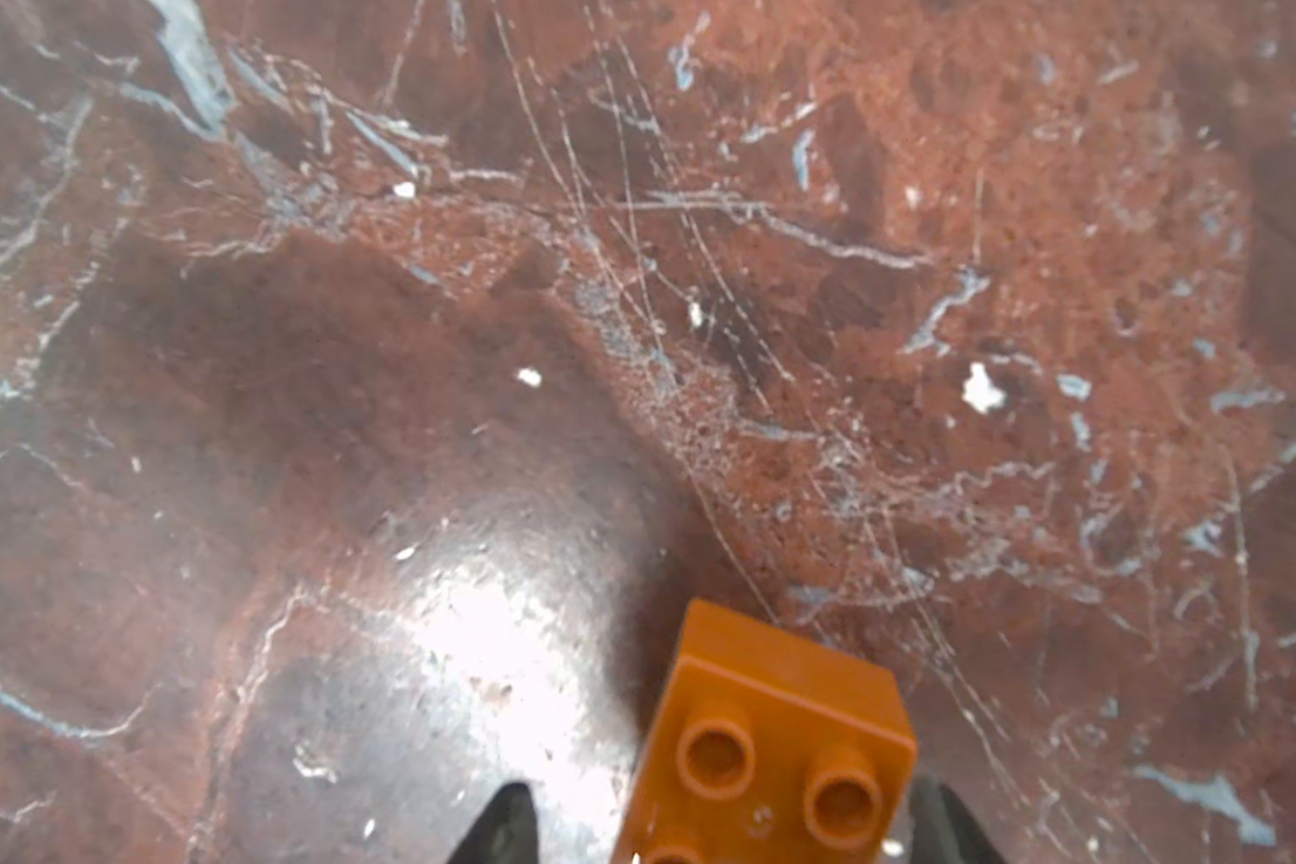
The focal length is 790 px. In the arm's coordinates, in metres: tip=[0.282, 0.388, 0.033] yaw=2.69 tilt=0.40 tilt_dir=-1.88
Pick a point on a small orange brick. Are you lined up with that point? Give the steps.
Small orange brick: at (782, 703)
Going straight down, the gripper lands at: (724, 808)
Error right in the image ~ 0.006 m
Error up in the image ~ 0.012 m
Image right, in the arm's axes = (cos(yaw), sin(yaw)) = (cos(2.69), sin(2.69)) = (-0.900, 0.436)
Image up, in the arm's axes = (-sin(yaw), cos(yaw)) = (-0.436, -0.900)
Move = error right * image right + error up * image up = 0.006 * (-0.900, 0.436) + 0.012 * (-0.436, -0.900) = (-0.011, -0.008) m
Goal = tip + move = (0.282, 0.388) + (-0.011, -0.008) = (0.271, 0.380) m
Length of the move = sqrt((-0.011)**2 + (-0.008)**2) = 0.014 m
Lined up (within 0.02 m)? 0.014 < 0.02, so yes
